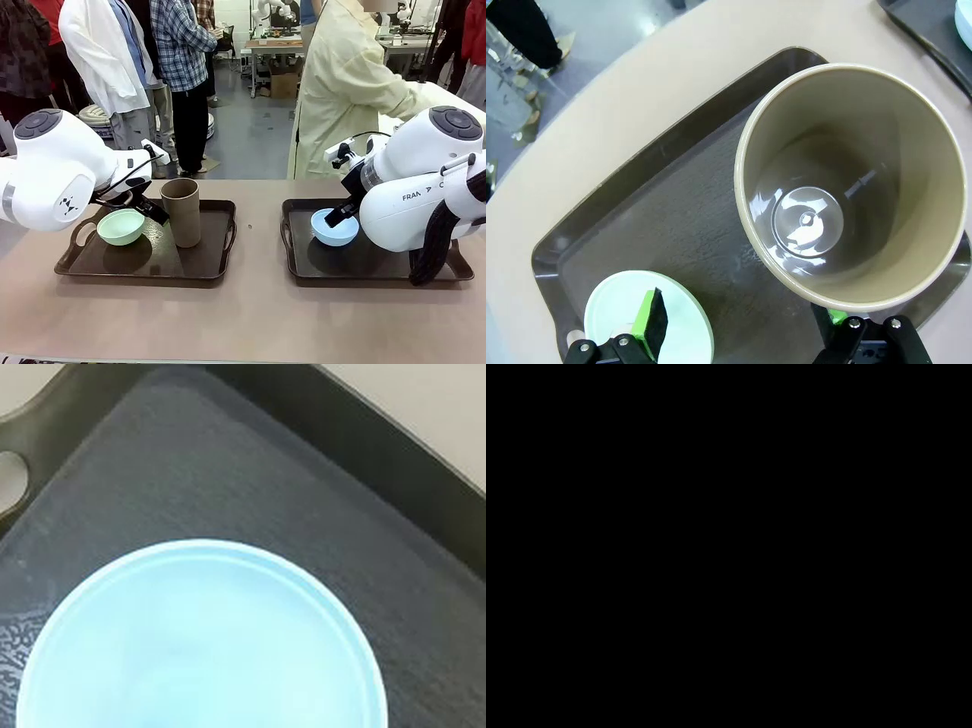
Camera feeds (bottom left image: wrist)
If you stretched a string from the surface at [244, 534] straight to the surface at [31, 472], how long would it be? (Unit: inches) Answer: roughly 3.3 inches
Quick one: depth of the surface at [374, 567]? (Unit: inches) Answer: roughly 10.4 inches
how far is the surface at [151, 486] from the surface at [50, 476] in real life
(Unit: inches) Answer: roughly 1.5 inches
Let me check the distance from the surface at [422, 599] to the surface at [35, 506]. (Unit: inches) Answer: roughly 6.3 inches
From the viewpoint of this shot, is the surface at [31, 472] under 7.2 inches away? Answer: no
